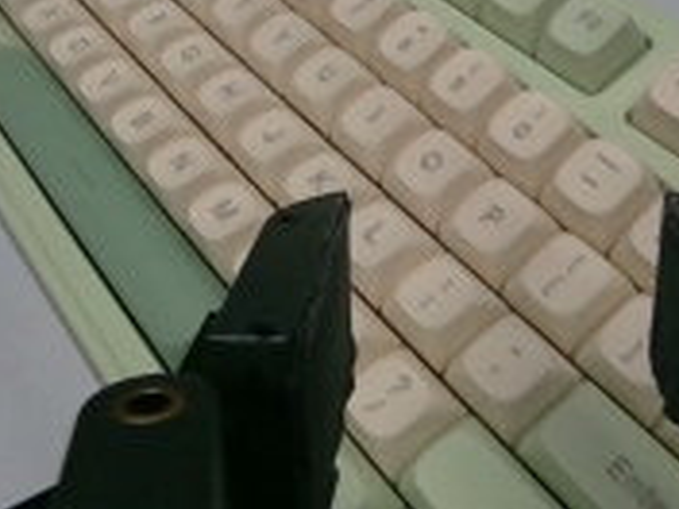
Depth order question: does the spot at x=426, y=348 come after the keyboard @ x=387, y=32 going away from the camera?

no

